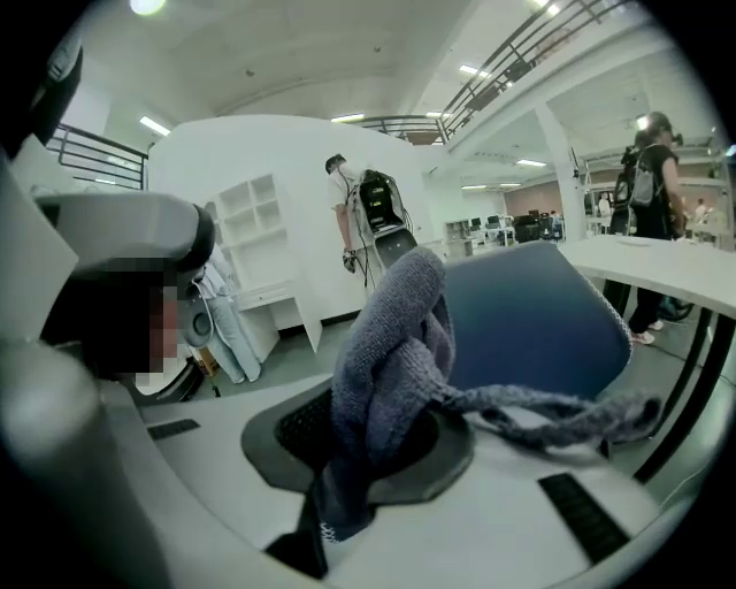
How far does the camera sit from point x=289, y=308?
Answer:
203.7 centimetres.
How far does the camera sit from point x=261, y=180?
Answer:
150.1 centimetres.
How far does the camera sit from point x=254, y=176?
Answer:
151.6 centimetres.
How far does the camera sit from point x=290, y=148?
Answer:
156.1 centimetres.
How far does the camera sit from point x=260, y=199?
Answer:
160.3 centimetres.
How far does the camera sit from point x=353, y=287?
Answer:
203.3 centimetres.
